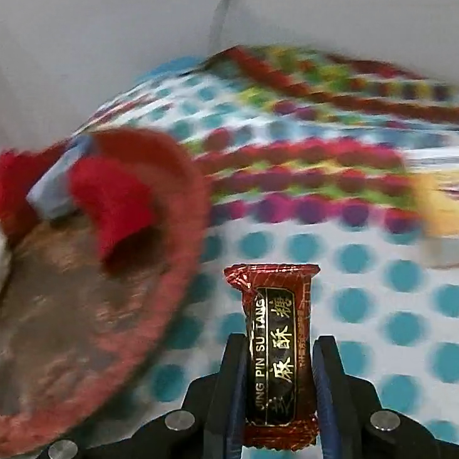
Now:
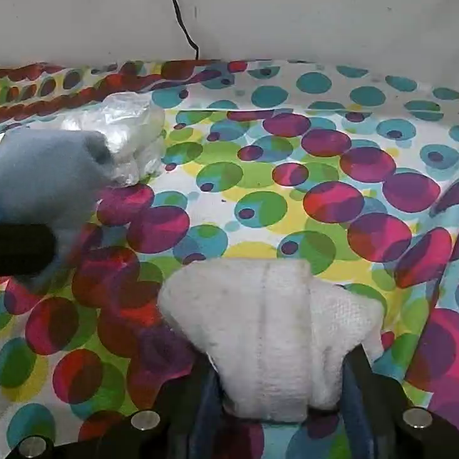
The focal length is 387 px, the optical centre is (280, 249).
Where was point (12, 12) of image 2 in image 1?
[367, 5]
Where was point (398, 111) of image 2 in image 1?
out of view
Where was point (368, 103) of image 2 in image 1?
out of view
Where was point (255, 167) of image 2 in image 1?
out of view
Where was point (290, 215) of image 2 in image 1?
out of view
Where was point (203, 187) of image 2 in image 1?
out of view
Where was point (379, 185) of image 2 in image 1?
out of view
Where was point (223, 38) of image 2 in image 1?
out of view
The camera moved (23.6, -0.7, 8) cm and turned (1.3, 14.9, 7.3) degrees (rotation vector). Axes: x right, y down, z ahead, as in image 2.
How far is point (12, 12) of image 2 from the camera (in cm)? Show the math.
Match in image 1: (367, 5)
Lens distortion: too large to triangulate
Depth ≈ 26.0 cm
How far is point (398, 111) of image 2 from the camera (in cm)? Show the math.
Match in image 1: out of view, so can't triangulate
Depth ≈ 22.9 cm
